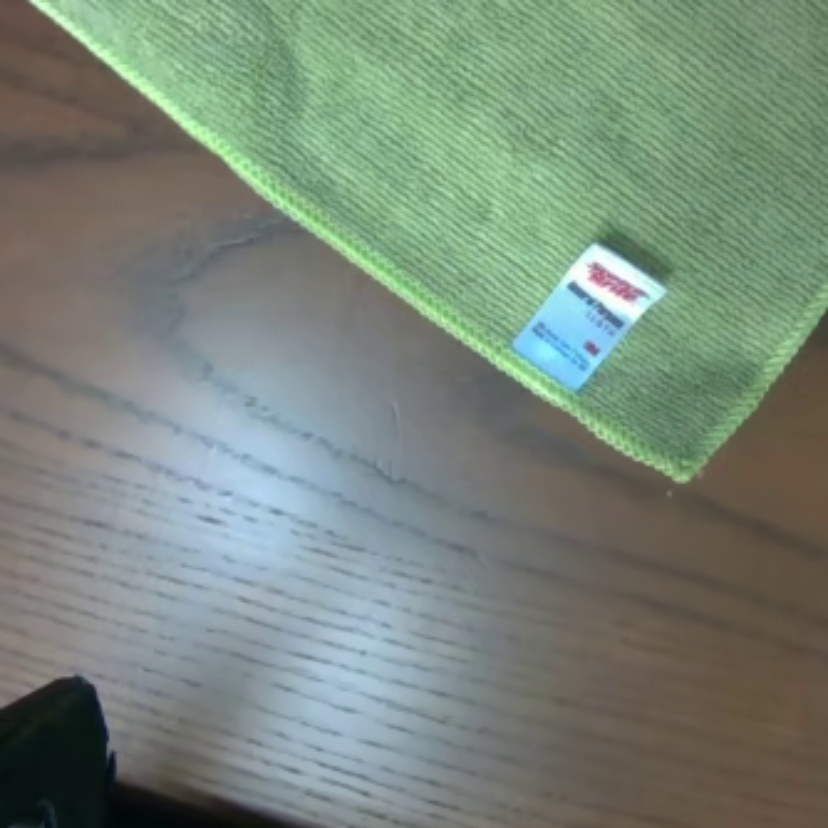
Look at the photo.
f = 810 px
jaw tip to the green cloth at x=477, y=135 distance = 6.0 in
fingertip distance (the small white label) = 5.3 in
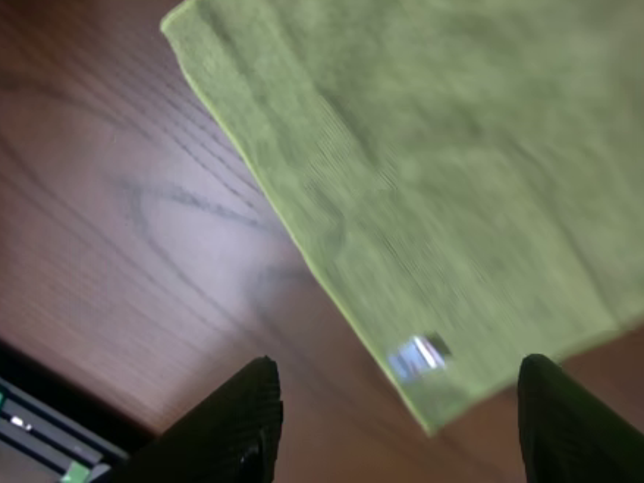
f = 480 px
jaw tip to the green cloth at x=546, y=138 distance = 8.3 in
